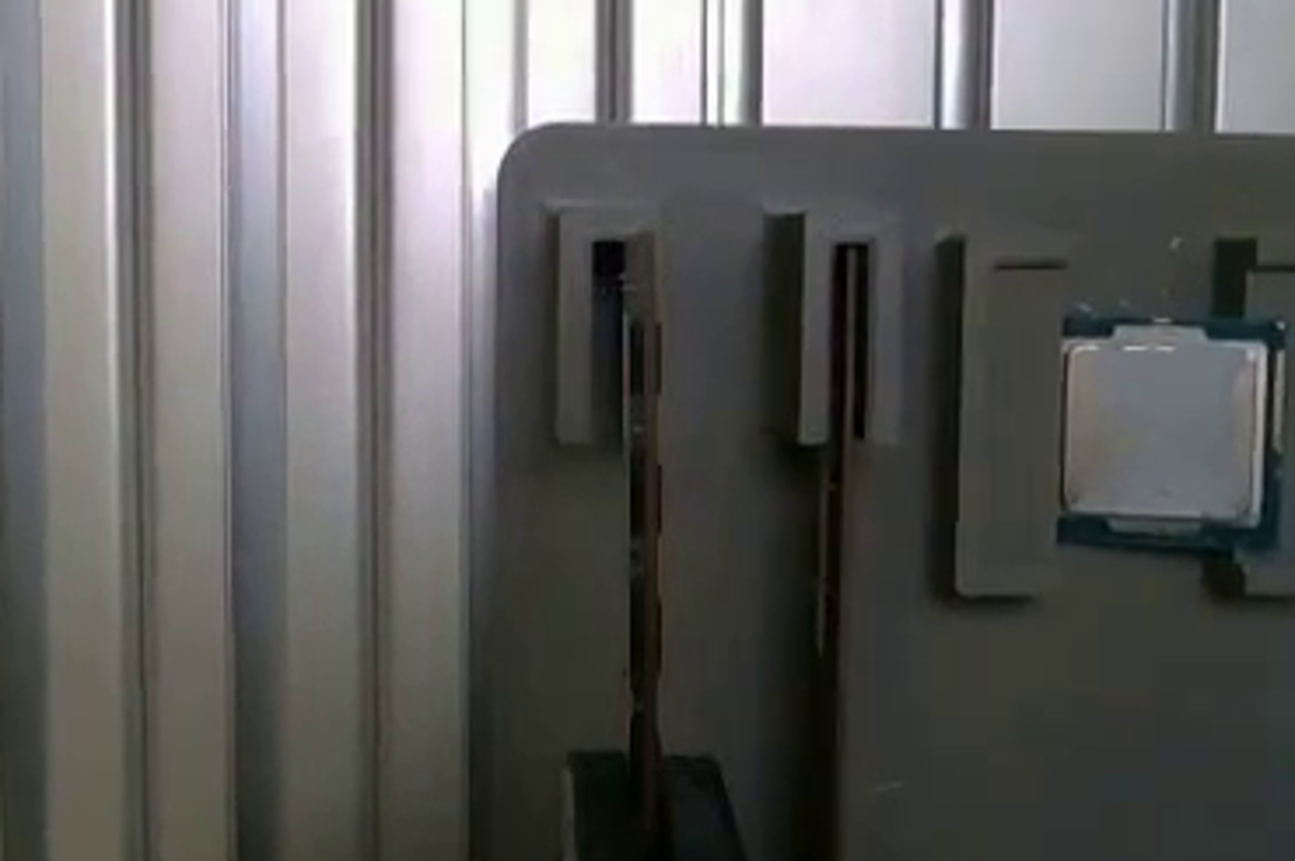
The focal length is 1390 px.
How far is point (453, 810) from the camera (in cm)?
23.6
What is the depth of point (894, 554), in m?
0.23
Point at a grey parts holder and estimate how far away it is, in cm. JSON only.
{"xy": [1163, 747], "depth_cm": 23.2}
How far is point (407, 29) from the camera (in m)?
0.23
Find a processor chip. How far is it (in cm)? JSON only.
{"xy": [1163, 397], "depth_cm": 21.9}
